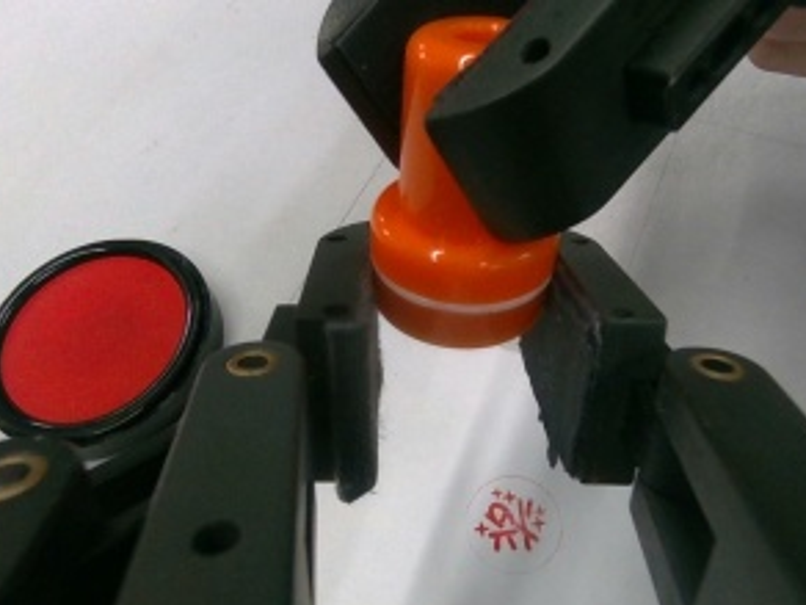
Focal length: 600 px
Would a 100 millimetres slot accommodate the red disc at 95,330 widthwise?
Yes.
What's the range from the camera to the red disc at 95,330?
About 175 millimetres.
